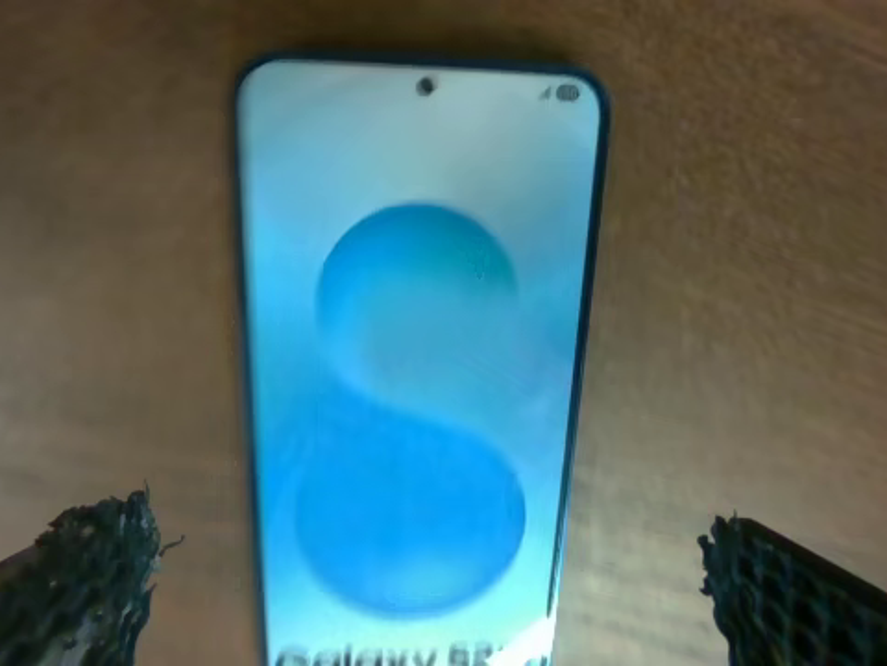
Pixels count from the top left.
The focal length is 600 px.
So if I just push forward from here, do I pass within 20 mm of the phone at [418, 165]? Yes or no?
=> No.
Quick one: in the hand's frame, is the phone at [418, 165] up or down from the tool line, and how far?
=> 49 mm up.
